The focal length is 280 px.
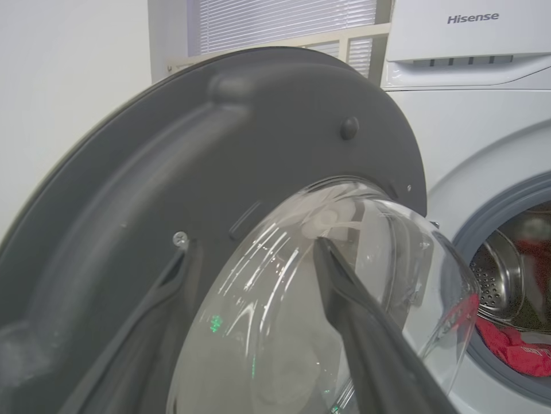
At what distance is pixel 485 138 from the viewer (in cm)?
33.9

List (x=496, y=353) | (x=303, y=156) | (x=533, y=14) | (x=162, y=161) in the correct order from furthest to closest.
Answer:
1. (x=496, y=353)
2. (x=533, y=14)
3. (x=303, y=156)
4. (x=162, y=161)

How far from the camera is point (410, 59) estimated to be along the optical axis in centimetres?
36.3

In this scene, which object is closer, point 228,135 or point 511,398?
point 228,135

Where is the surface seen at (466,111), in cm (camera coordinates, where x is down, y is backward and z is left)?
(-11.4, -34.2, -23.0)

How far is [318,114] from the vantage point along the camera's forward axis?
0.529ft

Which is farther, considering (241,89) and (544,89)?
(544,89)

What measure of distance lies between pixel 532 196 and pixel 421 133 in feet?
0.478

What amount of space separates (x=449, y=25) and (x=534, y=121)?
14.8 centimetres

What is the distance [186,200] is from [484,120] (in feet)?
1.218

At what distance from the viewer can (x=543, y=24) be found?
0.965ft

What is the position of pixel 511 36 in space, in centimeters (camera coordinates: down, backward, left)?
(-19.0, -31.0, -26.4)

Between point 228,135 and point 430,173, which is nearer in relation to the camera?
point 228,135

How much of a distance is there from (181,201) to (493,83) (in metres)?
0.386

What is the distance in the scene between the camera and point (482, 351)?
41.5 centimetres

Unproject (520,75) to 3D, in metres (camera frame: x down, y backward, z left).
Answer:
(-0.146, -0.311, -0.273)

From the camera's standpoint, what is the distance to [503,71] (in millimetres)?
320

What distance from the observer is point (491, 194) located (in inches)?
14.26

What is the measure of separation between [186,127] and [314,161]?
3.13 inches

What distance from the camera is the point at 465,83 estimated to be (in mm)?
340

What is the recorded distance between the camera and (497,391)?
1.348ft

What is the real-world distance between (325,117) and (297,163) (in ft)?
0.115

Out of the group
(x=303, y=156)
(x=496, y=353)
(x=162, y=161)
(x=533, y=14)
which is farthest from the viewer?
(x=496, y=353)
